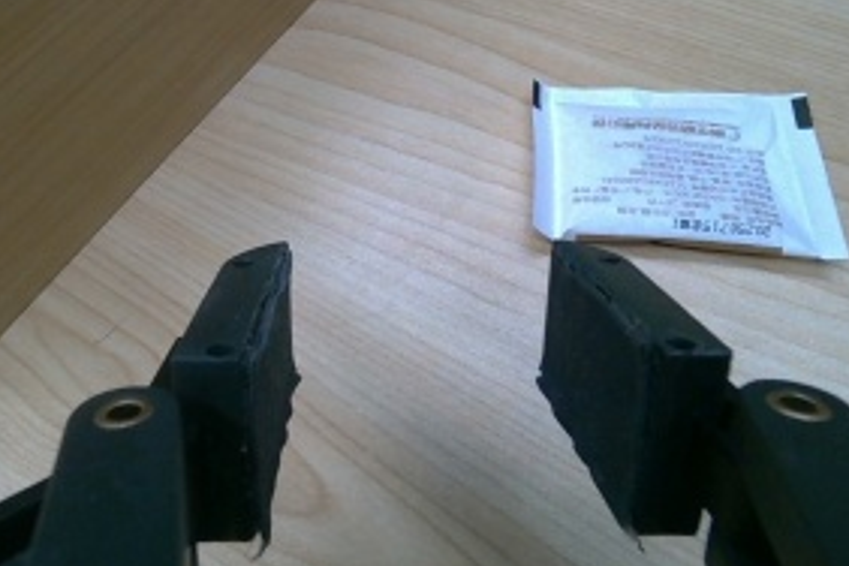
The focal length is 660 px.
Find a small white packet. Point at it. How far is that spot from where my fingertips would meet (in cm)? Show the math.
Where the fingertips would meet: pixel (417, 284), depth ≈ 11.2 cm
Small white packet: pixel (666, 167), depth ≈ 15.5 cm
Ahead = object depth - fingertip depth = 15.5 - 11.2 = 4.3 cm
Right of the fingertips ≈ 6.2 cm
Down from the fingertips ≈ -2.5 cm
Straight-line distance = sqrt(ahead^2 + right^2 + down^2) = sqrt(4.3^2 + 6.2^2 + (-2.5)^2) = 7.9 cm
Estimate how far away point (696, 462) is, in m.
0.07
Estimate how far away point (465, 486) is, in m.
0.13
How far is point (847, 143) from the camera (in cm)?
16.1
